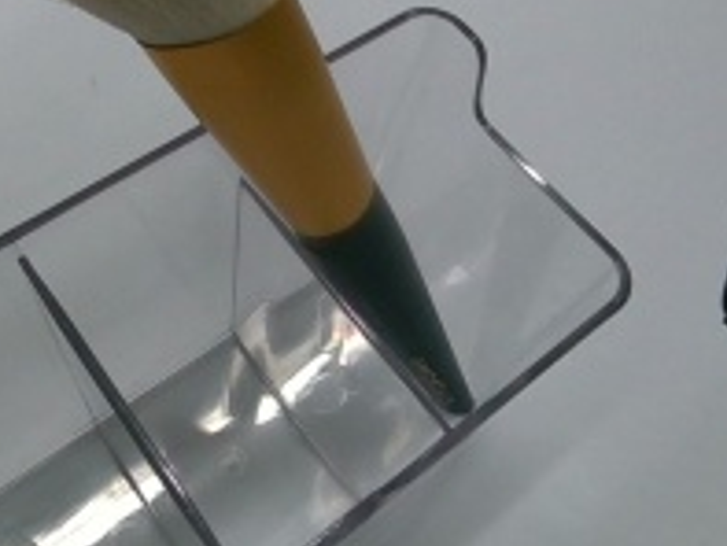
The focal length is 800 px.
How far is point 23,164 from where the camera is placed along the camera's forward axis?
22.8cm

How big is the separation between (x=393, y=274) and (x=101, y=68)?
0.492 feet

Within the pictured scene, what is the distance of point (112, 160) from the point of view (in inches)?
9.19

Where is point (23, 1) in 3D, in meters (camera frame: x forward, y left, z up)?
(0.253, 0.113, 0.090)

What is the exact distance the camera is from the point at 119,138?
23.7 cm

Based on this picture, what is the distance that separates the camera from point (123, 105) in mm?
242

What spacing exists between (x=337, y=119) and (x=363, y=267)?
0.03 m

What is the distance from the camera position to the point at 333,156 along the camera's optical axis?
0.12 metres

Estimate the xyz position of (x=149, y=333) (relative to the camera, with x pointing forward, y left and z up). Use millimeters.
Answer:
(188, 51, -14)

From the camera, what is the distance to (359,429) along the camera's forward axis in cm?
20.9

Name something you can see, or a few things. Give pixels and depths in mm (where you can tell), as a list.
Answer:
- clear plastic organizer [536, 230]
- makeup brush [245, 64]: 100 mm

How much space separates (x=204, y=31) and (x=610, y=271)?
0.09 m

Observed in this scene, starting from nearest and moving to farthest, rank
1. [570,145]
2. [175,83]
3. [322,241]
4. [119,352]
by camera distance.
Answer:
1. [175,83]
2. [322,241]
3. [119,352]
4. [570,145]

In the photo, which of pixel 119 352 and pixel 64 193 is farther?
pixel 64 193

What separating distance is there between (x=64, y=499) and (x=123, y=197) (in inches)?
4.04

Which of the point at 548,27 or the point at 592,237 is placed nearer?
the point at 592,237

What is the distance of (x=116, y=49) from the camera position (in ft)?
0.82

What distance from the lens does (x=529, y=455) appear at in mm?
217
